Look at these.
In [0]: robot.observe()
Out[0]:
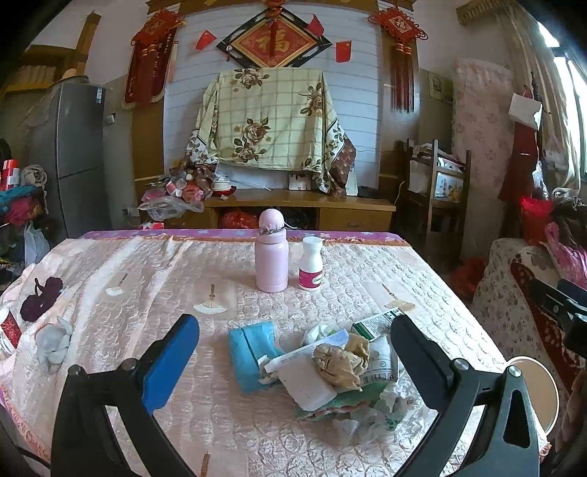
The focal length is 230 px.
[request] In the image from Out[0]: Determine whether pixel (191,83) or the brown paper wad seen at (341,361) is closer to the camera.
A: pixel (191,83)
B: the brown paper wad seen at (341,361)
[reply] B
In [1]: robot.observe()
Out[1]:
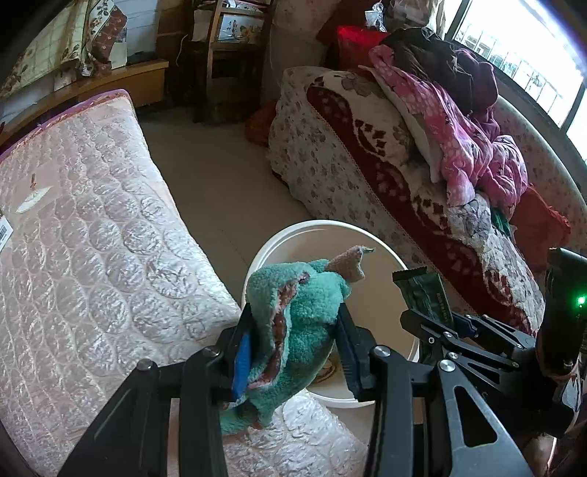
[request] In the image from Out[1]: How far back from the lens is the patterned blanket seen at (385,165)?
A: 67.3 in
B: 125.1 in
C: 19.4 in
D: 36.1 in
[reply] C
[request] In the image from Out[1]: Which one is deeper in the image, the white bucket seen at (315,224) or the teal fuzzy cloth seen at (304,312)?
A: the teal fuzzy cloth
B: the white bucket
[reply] B
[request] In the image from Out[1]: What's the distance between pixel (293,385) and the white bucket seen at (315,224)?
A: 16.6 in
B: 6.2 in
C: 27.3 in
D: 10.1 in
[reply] D
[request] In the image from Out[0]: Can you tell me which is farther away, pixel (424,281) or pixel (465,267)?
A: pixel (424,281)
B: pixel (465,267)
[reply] B
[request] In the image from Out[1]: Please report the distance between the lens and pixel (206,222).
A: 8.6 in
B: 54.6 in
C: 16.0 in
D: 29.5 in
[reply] D
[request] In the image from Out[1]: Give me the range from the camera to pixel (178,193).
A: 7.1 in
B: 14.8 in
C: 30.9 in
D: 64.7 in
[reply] C
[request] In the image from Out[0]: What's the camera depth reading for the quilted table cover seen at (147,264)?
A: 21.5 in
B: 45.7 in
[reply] A
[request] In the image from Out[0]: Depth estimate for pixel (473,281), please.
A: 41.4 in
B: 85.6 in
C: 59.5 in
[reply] A
